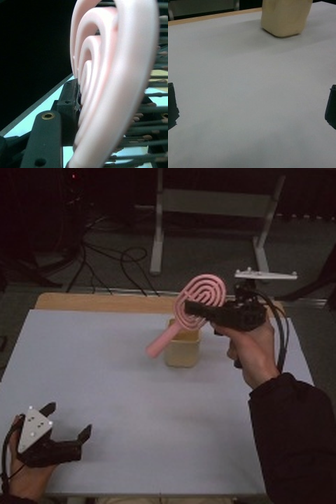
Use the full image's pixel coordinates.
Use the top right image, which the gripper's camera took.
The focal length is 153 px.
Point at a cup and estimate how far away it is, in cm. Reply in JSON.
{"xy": [285, 17], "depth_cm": 30.3}
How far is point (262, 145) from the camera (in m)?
0.152
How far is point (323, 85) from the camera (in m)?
0.223
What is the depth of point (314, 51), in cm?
29.7
